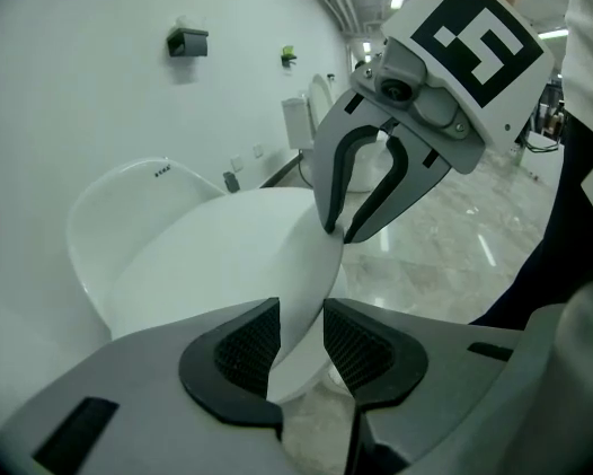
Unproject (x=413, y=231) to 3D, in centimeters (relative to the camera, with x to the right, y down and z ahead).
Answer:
(66.2, -1.8, 85.9)

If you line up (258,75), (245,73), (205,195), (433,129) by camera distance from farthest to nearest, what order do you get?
1. (258,75)
2. (245,73)
3. (205,195)
4. (433,129)

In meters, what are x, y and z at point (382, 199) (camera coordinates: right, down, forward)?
(0.061, -0.026, 0.110)

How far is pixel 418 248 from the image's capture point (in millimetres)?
772

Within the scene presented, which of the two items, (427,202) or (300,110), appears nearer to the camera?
(300,110)

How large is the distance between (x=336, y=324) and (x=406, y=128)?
0.128 meters

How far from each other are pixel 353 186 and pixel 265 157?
0.742 metres

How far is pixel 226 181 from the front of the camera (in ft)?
2.614

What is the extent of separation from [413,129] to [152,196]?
50.6cm

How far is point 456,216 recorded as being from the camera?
89.4 centimetres

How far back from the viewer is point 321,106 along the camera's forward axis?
3.271 feet

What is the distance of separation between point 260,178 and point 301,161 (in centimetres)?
66.2

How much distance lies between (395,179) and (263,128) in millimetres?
1367

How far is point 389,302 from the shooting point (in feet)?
2.032

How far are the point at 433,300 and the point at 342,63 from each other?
5230mm

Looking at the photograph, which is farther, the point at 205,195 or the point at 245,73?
the point at 245,73

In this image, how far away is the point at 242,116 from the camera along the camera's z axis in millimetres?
938

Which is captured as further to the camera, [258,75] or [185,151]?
[258,75]

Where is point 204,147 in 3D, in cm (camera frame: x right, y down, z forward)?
(-49.4, -46.7, 76.5)

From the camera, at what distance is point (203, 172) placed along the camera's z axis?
2.642ft

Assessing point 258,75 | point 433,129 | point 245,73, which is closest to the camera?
point 433,129

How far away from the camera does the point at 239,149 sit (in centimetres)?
100.0

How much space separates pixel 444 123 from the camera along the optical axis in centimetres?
6.6
